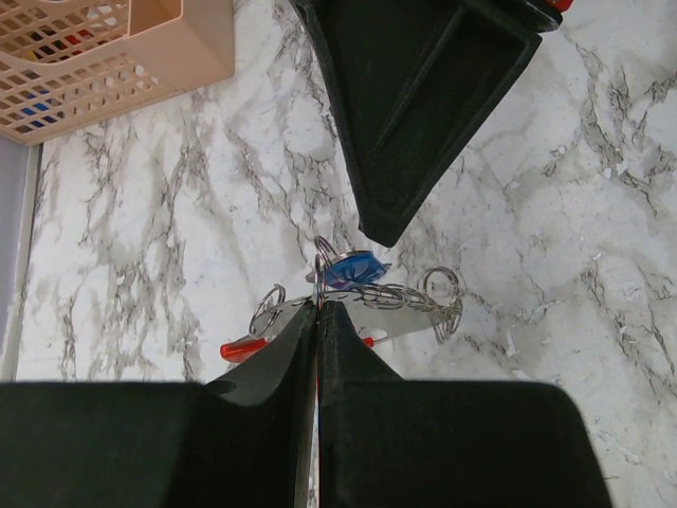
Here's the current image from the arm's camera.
The spot at pixel (605, 132) or the spot at pixel (449, 79), farther from camera? -> spot at pixel (605, 132)
Now determine: the spot at pixel (266, 364) or the spot at pixel (233, 324), which is farther from the camera? -> spot at pixel (233, 324)
What's the camera's distance to the spot at pixel (563, 277)? I need it in centimeters. Leave out the unit. -> 31.1
what is distance between the spot at pixel (563, 277) and the spot at pixel (398, 126)
I need it in centimeters. Leave out the unit. -> 23.9
I'd like the distance from the camera to the spot at pixel (398, 126). I need it in centimeters. Leave out the unit. -> 13.3
How far is the spot at pixel (374, 82) from me, looking through this camera? I need it in centimeters. Leave out the unit. -> 12.7
